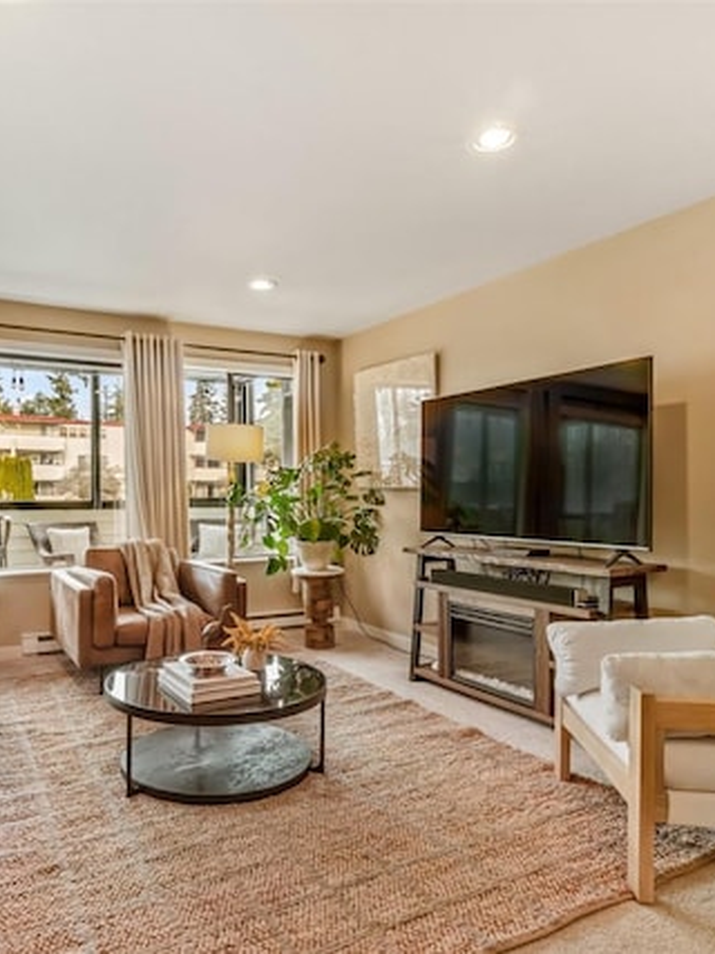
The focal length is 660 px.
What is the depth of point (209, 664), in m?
2.531
